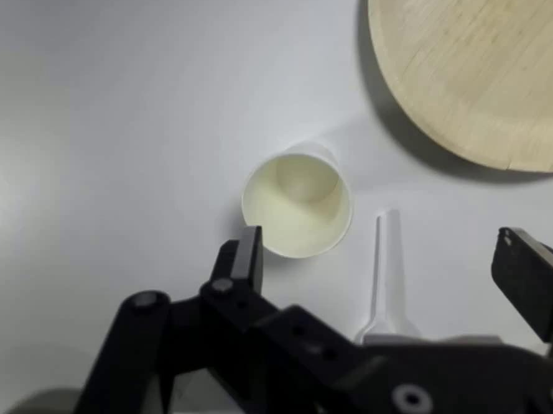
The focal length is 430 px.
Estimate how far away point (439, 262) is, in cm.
38.9
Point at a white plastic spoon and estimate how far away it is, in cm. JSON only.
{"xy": [389, 271], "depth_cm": 39.8}
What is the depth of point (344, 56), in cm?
34.1
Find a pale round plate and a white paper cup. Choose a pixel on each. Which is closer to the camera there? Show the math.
Pale round plate: at (523, 59), depth ≈ 32.5 cm
White paper cup: at (298, 209), depth ≈ 37.2 cm
Depths: 32.5 < 37.2
Closer: pale round plate
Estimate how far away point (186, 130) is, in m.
0.377
